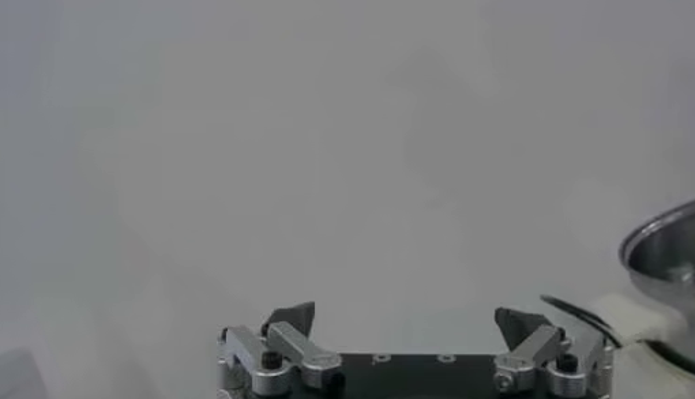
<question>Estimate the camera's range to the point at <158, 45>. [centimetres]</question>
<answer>about 66.8 cm</answer>
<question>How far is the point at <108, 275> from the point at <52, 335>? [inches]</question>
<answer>about 5.4 in</answer>
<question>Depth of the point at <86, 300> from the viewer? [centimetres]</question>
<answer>about 71.8 cm</answer>
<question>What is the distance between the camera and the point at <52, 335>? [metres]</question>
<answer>about 0.730 m</answer>
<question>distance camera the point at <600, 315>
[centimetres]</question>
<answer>about 37.4 cm</answer>
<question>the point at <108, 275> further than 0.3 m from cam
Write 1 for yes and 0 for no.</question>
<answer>1</answer>
